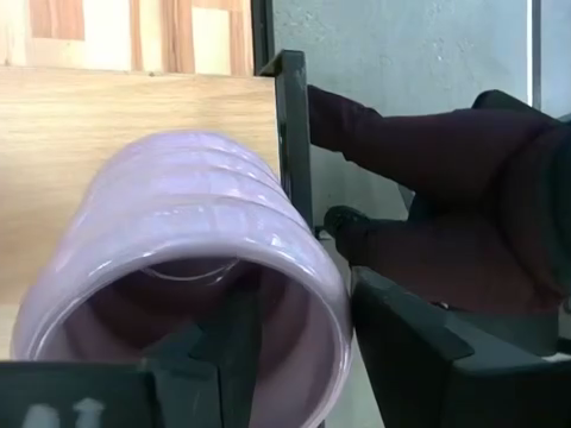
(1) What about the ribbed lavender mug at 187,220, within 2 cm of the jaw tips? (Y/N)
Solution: N.
